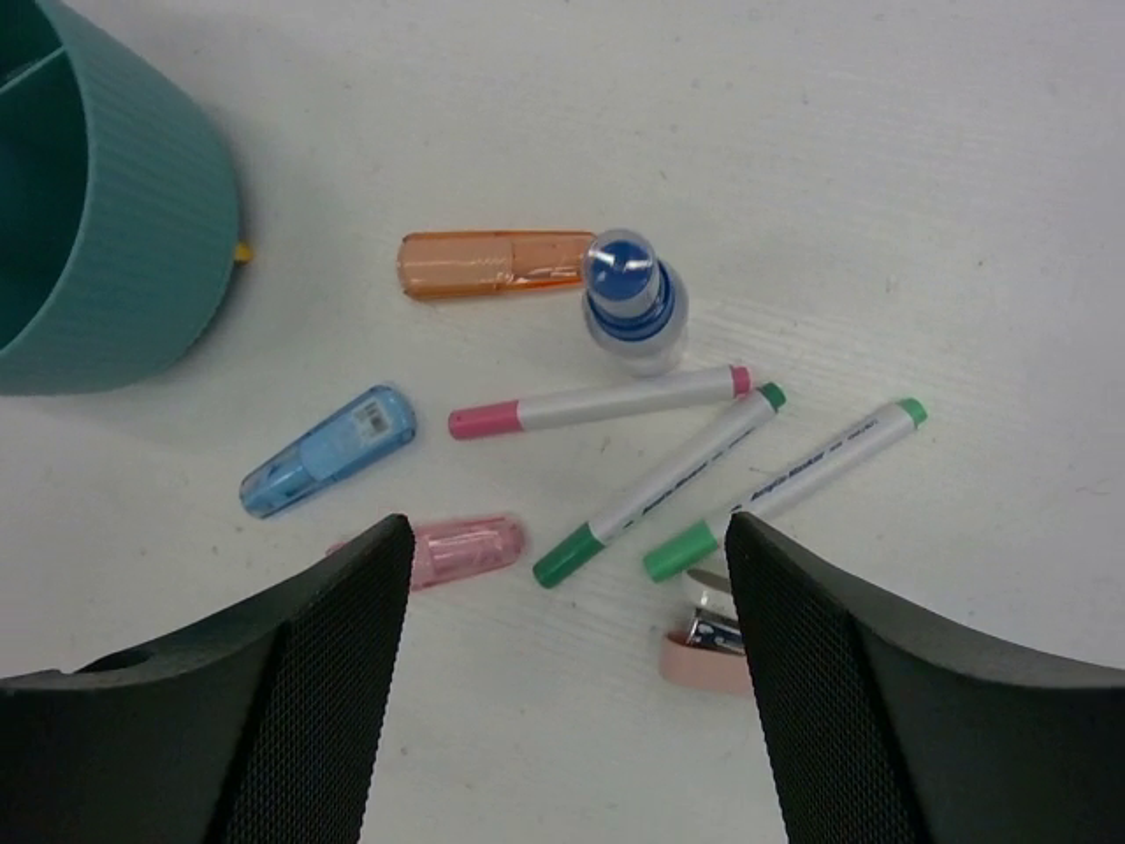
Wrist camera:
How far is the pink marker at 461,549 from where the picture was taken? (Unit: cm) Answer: 28.2 cm
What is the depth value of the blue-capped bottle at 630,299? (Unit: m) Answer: 0.161 m
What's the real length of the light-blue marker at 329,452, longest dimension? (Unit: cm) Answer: 8.6 cm
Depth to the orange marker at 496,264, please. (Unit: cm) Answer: 27.6 cm
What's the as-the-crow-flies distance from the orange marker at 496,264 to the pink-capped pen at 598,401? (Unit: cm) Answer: 6.8 cm
